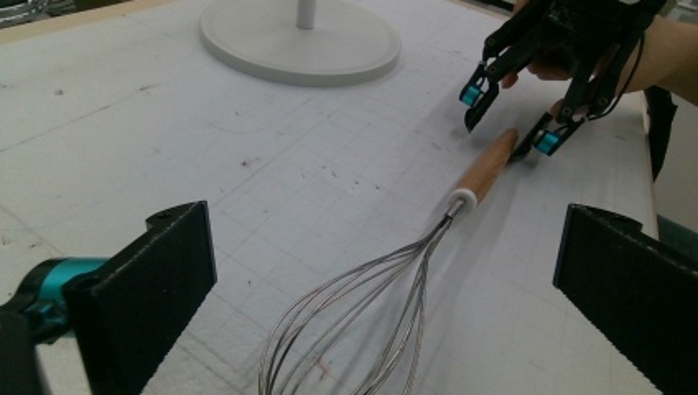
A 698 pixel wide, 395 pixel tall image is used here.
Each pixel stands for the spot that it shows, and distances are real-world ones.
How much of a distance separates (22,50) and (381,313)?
0.35m

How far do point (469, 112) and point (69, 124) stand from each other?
28.7 centimetres

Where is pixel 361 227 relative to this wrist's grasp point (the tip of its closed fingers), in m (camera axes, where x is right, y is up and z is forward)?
(-0.002, -0.010, 0.099)

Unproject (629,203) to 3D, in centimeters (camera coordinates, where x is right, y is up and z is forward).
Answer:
(21.5, -0.4, 27.1)

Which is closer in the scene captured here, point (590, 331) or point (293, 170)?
point (590, 331)

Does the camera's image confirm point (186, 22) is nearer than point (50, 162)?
No

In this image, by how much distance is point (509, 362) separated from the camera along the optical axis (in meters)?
0.17

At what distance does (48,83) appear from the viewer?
0.26 m

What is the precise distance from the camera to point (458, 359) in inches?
6.54

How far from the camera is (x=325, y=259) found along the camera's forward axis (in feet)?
0.64

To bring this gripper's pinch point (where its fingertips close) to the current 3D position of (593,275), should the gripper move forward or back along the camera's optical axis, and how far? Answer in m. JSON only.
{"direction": "back", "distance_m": 0.032}

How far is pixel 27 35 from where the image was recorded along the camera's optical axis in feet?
1.00

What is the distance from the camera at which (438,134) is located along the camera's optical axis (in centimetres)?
29.6

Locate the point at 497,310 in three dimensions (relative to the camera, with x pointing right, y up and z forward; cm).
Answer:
(7.8, -5.9, 18.8)

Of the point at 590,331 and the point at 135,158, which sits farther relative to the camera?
the point at 135,158

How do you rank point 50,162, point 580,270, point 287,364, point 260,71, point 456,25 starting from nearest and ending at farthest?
point 580,270
point 287,364
point 50,162
point 260,71
point 456,25

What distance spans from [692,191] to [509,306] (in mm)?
1712

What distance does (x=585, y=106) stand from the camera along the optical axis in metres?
0.26

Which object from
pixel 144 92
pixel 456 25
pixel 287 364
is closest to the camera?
pixel 287 364

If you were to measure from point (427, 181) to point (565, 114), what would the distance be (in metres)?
0.11

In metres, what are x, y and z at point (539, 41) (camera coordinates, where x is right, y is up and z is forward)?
(0.141, 0.115, 0.263)

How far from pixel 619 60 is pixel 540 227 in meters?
0.13

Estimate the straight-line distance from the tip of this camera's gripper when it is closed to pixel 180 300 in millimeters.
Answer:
61

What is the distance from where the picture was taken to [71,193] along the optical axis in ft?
0.65

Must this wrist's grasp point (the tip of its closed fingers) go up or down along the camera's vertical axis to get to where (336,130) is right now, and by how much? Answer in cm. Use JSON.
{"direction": "up", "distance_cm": 5.9}

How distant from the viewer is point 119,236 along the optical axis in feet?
0.60

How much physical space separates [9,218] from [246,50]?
0.718ft
